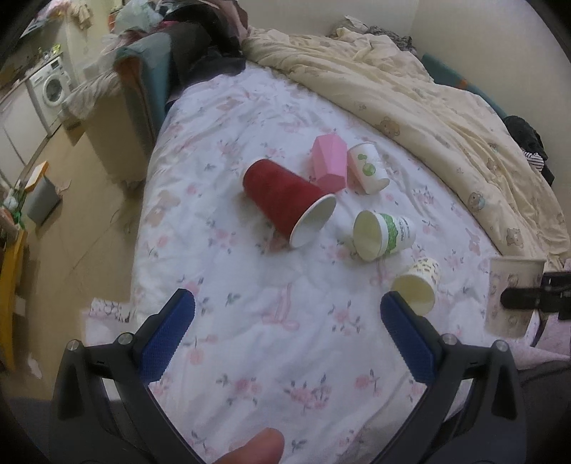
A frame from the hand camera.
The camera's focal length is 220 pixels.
Input: If the green logo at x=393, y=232 and the red cup were packed in a box in reverse order from how the photo shows them, which side would the green logo be on, right or left?
Output: Left.
Input: Exchanging the red cup with the green logo, does the green logo travel toward the image's right or left side?
Output: Left.
